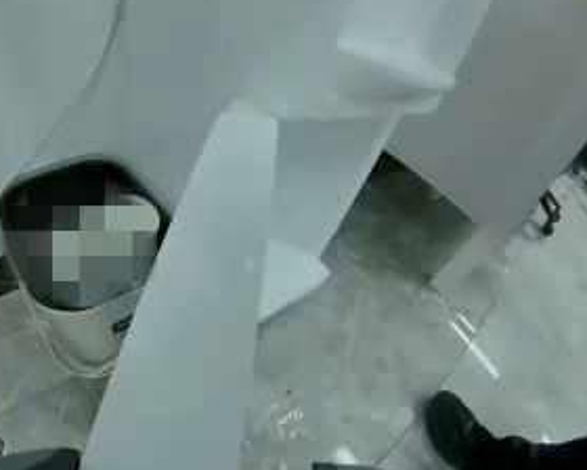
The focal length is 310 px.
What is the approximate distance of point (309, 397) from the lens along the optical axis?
1.638 ft

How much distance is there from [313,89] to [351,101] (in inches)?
1.84

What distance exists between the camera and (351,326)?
0.648 metres

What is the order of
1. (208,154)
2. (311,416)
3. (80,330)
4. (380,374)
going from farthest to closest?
(380,374)
(311,416)
(80,330)
(208,154)

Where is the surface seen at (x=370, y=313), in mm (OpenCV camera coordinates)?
(171, 166, 693)

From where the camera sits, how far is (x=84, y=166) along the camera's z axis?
0.407 m

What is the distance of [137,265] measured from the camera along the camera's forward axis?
34.0 centimetres

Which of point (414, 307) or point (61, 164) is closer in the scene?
point (61, 164)

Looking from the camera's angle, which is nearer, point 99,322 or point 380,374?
point 99,322

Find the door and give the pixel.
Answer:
(206,334)

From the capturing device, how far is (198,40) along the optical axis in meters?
0.265

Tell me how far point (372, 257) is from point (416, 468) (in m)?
0.502

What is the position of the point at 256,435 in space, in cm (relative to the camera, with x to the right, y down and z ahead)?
(-4.4, 30.3, 42.0)

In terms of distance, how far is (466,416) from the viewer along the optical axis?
20.50 inches

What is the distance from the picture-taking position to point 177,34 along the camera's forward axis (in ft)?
0.921

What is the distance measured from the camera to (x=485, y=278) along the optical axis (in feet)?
3.237

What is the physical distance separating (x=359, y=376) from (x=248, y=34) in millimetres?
555

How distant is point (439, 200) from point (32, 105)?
127.0cm
